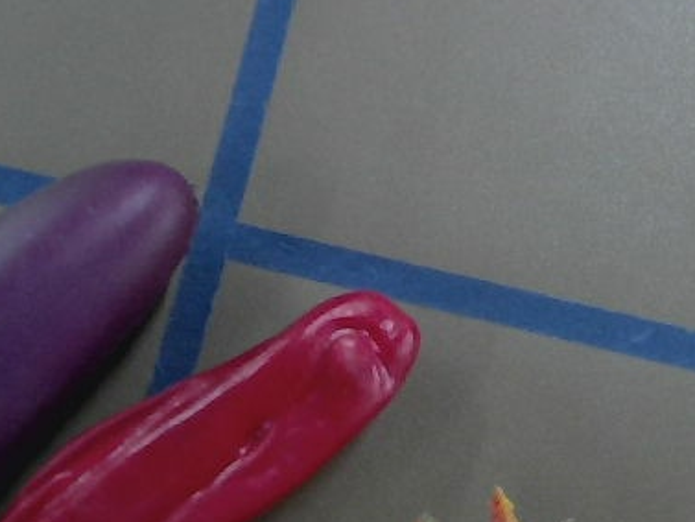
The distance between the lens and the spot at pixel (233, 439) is 7.0 in.
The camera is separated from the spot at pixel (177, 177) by 7.7 in.
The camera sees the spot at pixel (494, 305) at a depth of 8.4 in.
